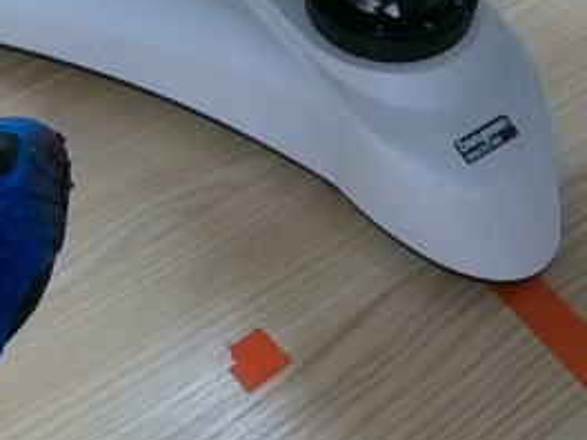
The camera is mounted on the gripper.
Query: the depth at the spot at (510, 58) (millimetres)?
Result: 323 millimetres
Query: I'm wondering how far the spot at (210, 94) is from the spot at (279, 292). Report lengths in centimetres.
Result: 8.5 centimetres
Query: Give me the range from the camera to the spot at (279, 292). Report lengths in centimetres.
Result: 34.3 centimetres
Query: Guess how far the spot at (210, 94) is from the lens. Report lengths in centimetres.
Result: 35.7 centimetres
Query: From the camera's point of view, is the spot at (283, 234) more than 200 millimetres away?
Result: yes
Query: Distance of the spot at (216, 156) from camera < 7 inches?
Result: no
